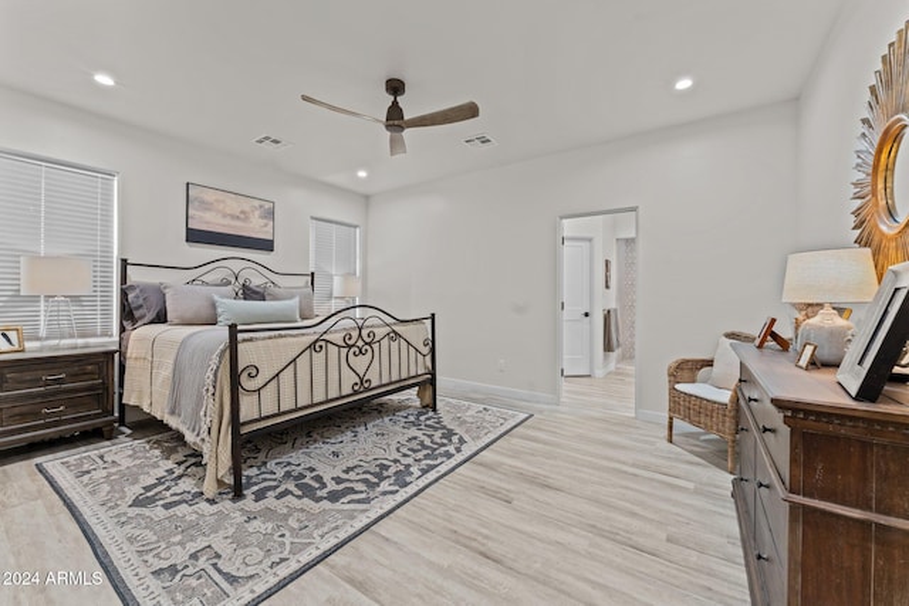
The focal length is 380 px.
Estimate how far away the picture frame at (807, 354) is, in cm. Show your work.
Endpoints: (807, 342), (807, 370)
Actual size ≈ 10.1 cm
Size in pixels = 370 − 342 = 28 px
Depth = focal length × actual size / size in pixels = 380 × 10.1 / 28 = 137.1 cm
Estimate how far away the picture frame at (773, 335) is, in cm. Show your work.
Endpoints: (754, 343), (790, 343)
Actual size ≈ 17.8 cm
Size in pixels = 790 − 754 = 36 px
Depth = focal length × actual size / size in pixels = 380 × 17.8 / 36 = 187.9 cm
